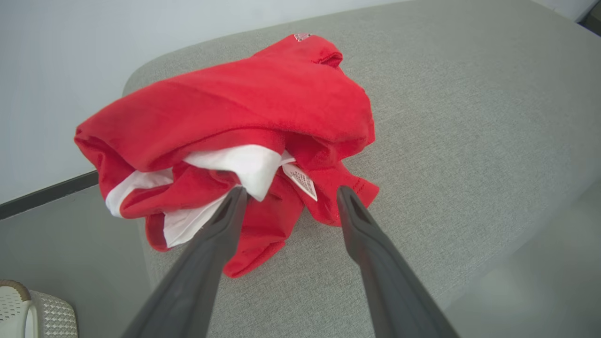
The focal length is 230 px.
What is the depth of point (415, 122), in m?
0.272
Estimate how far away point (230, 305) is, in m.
0.184
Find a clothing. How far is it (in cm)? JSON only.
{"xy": [244, 99], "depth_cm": 12.4}
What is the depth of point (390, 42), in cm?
34.5
